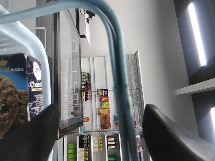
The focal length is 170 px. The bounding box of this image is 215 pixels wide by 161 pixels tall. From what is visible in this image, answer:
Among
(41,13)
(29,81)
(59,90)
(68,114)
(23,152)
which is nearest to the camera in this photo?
(23,152)

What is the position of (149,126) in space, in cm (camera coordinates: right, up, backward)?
(3.0, -3.5, -10.9)

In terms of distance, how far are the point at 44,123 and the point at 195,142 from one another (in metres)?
0.075

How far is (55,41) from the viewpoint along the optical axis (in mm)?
902

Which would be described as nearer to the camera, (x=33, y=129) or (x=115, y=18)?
(x=33, y=129)

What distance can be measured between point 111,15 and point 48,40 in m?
0.803

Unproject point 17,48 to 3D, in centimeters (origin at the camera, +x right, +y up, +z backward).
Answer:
(-11.0, 3.2, -21.5)

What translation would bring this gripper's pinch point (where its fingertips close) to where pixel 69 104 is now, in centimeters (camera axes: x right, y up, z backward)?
(-23.4, -18.3, -101.1)

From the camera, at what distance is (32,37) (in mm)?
214

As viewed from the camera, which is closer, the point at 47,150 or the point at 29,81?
the point at 47,150

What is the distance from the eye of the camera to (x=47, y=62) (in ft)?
0.838

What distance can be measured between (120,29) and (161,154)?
0.080 metres

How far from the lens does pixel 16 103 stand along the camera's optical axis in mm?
174

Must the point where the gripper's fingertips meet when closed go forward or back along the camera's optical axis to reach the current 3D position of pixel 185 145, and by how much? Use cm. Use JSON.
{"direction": "back", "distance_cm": 4.9}

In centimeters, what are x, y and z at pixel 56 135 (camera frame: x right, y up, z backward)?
(-3.3, -4.4, -11.7)

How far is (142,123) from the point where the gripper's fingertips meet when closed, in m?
0.030

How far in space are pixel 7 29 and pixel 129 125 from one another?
0.519ft

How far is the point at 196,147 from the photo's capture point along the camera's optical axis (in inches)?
2.76

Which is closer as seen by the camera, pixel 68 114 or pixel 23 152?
pixel 23 152

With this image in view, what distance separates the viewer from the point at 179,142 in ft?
0.245

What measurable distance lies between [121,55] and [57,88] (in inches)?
31.67

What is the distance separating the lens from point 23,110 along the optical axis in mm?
173

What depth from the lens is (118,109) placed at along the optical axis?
107mm

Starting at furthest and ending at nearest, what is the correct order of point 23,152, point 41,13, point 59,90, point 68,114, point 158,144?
point 68,114, point 59,90, point 41,13, point 158,144, point 23,152

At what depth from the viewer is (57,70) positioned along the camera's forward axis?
2.953 feet

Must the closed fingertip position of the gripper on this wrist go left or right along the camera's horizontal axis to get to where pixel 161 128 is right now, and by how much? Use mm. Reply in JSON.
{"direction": "right", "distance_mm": 32}
